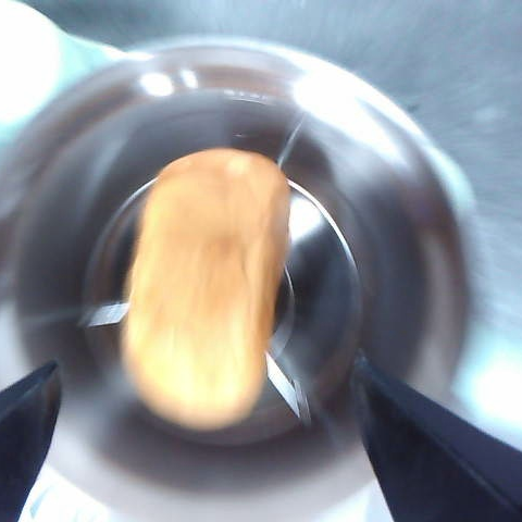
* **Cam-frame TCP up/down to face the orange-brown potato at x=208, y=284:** up
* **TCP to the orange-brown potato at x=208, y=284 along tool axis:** 32 millimetres
